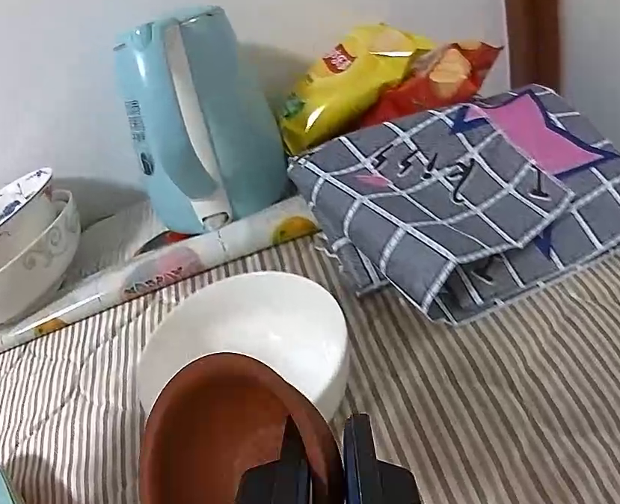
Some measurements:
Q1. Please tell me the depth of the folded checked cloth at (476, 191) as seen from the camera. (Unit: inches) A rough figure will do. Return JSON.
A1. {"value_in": 13}

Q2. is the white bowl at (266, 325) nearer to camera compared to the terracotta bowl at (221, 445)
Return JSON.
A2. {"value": false}

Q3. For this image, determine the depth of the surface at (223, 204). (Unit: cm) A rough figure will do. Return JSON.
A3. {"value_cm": 40}

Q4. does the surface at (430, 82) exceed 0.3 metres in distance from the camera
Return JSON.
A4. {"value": true}

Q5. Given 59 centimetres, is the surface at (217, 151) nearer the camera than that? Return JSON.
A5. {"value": true}

